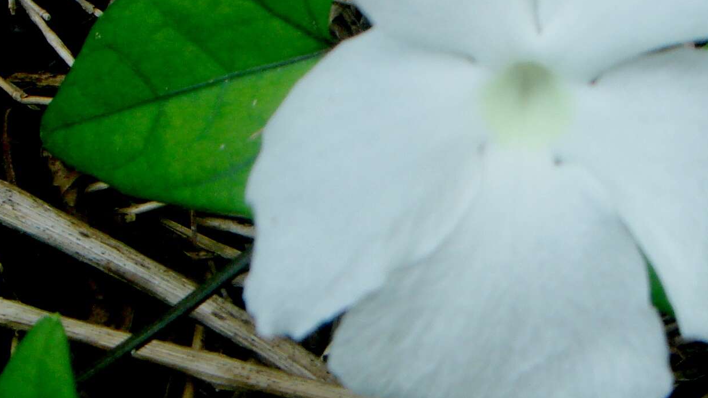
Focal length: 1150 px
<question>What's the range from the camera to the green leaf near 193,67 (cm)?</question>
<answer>Its depth is about 10.9 centimeters.</answer>
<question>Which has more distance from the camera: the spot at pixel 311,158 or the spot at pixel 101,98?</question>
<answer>I'd go with the spot at pixel 101,98.</answer>
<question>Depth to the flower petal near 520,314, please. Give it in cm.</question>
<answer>About 8.9 centimeters from the camera.</answer>
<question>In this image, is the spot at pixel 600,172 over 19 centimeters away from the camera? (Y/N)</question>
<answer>N</answer>
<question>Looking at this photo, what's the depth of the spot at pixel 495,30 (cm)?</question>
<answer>The depth is 9.1 centimeters.</answer>
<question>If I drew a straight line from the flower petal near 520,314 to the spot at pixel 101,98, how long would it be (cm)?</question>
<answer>The distance is about 4.7 centimeters.</answer>
